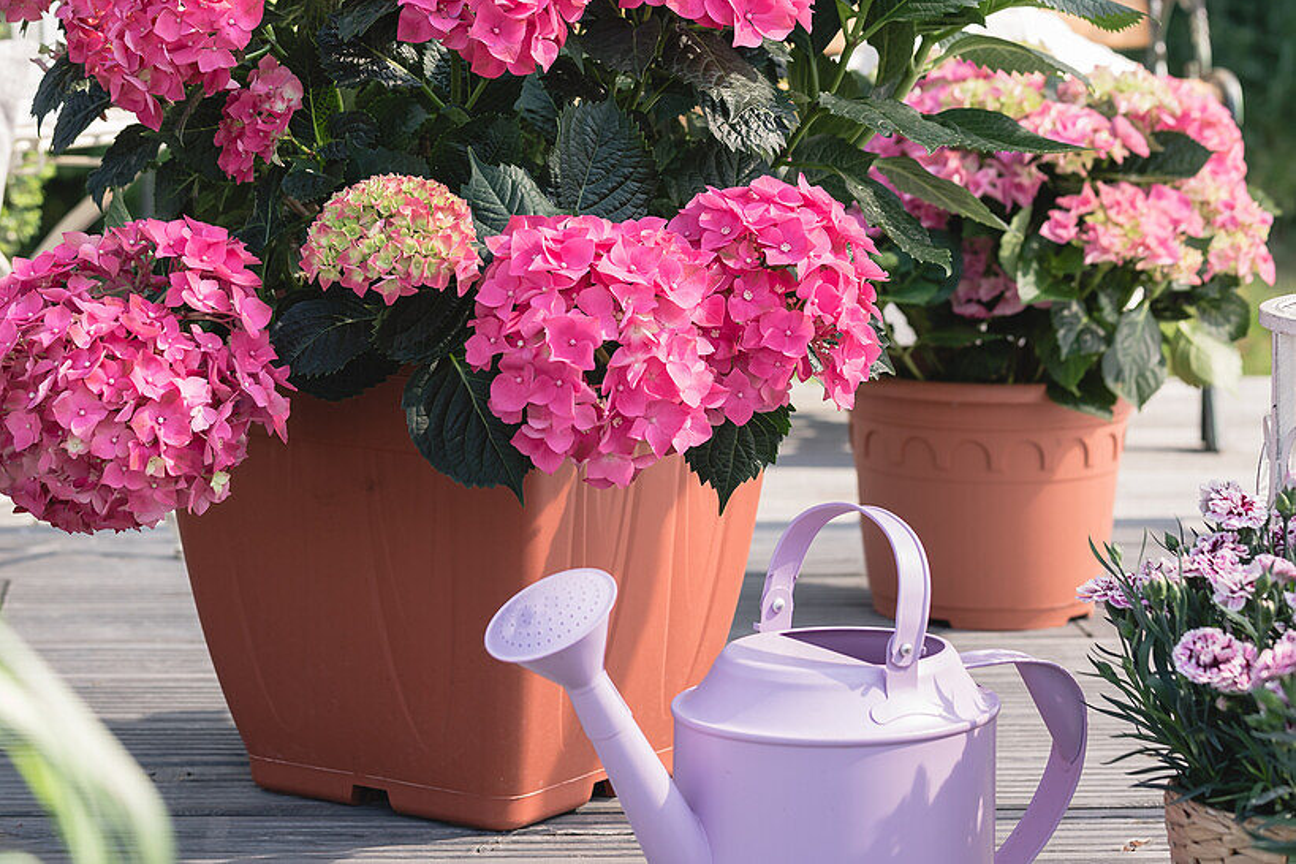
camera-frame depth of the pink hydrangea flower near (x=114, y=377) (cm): 125
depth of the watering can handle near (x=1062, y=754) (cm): 126
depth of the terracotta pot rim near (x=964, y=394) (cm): 172
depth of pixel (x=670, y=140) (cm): 140
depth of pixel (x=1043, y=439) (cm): 171
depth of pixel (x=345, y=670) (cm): 141
